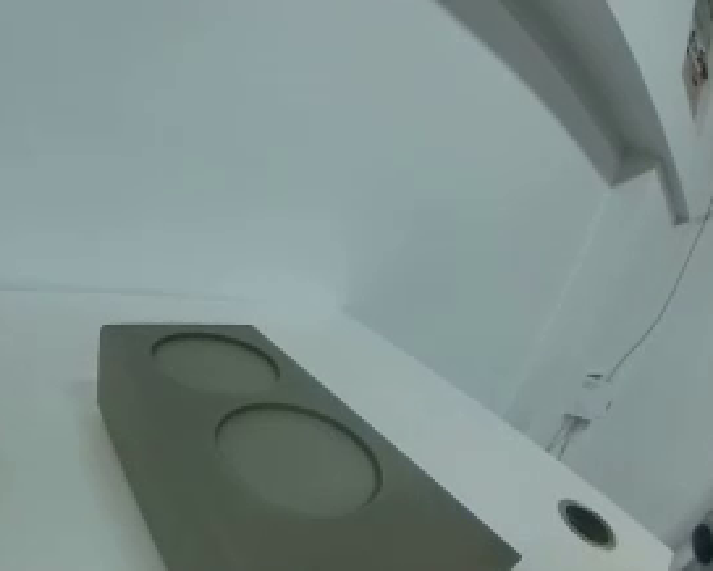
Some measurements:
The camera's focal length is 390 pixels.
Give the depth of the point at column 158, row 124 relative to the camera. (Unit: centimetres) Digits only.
44.7

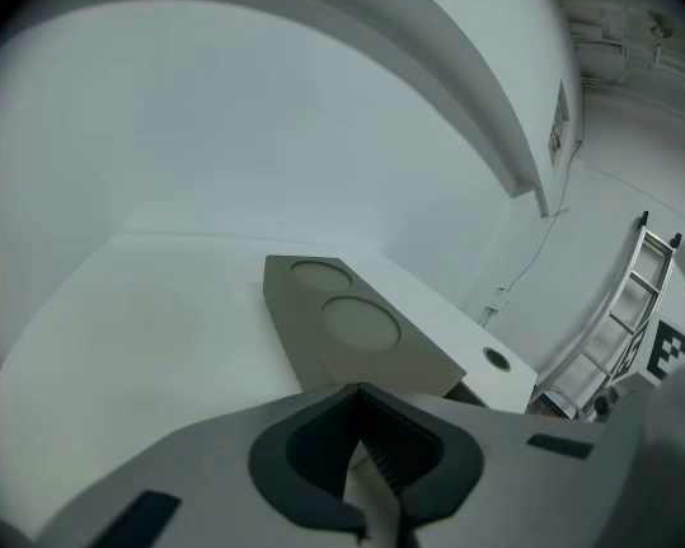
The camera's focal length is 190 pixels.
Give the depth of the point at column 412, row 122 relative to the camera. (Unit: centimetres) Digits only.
50.9

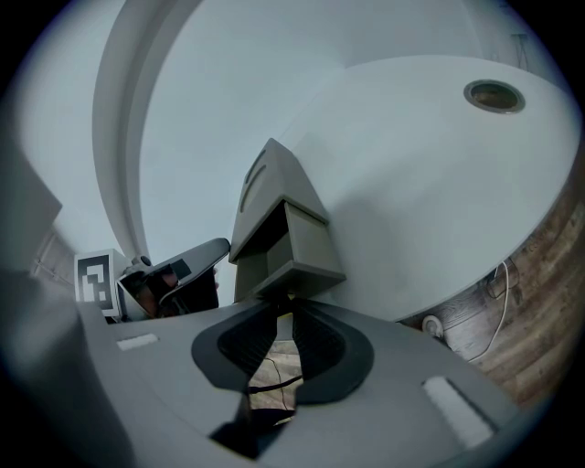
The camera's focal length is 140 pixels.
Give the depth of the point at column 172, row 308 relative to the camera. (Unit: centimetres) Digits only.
12.0

